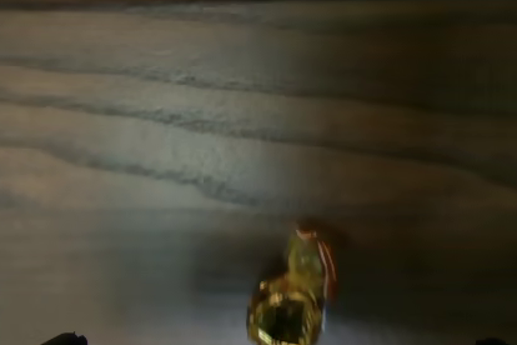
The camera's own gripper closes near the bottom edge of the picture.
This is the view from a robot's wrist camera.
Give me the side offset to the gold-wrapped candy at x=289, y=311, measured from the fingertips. 0.1 cm to the right
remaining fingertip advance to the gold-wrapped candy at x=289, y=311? approx. 2.1 cm
